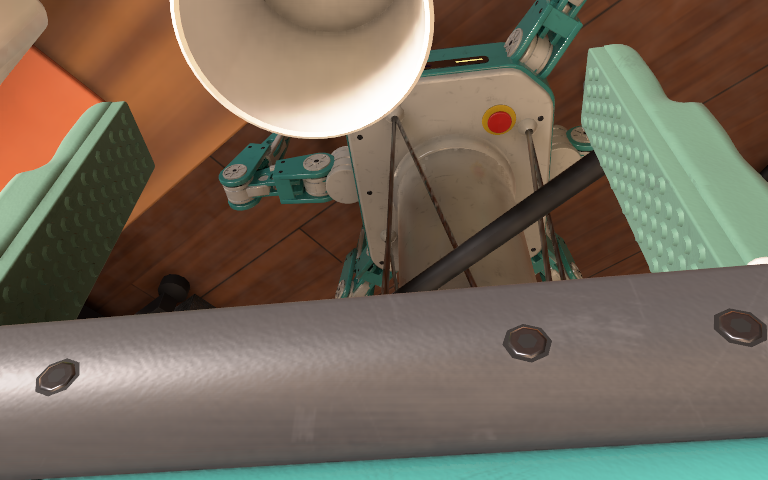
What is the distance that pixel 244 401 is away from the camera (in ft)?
0.20

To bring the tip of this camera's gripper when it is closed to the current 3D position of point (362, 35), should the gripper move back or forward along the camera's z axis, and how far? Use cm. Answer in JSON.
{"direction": "forward", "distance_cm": 14.2}

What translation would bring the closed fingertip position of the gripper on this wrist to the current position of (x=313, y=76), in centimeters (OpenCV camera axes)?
(-2.5, -4.1, 11.8)

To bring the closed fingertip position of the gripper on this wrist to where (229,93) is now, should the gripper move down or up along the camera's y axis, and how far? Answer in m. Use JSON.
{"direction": "up", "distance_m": 0.024}

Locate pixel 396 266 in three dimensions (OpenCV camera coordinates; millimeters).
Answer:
(22, 46, 1029)

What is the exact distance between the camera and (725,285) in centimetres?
6.3

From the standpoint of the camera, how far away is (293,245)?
137.4 cm

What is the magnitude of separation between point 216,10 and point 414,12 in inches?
3.15

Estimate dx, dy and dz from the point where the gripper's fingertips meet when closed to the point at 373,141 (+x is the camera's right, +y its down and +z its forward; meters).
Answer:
(-0.008, -0.110, 0.715)

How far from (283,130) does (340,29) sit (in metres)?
0.10

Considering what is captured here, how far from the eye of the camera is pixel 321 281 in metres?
1.45

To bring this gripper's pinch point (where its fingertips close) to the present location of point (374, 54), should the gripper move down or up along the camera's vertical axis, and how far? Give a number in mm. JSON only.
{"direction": "up", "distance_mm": 51}

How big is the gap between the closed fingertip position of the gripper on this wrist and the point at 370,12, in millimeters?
168

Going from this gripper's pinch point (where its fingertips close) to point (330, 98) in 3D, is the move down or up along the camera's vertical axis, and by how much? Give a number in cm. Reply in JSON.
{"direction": "up", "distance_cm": 2.8}

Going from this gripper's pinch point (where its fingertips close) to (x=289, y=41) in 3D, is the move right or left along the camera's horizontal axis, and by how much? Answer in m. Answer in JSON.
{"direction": "left", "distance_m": 0.038}

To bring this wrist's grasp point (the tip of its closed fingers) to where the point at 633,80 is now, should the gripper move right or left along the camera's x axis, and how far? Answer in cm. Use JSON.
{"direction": "right", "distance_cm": 5.8}

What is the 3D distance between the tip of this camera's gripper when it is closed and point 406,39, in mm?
108

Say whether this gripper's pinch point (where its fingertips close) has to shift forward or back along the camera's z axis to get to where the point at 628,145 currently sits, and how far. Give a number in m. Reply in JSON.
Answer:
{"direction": "back", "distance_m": 0.033}

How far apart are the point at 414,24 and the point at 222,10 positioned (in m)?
0.08

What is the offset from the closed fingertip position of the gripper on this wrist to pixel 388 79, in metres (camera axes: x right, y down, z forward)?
(0.009, -0.032, 0.091)
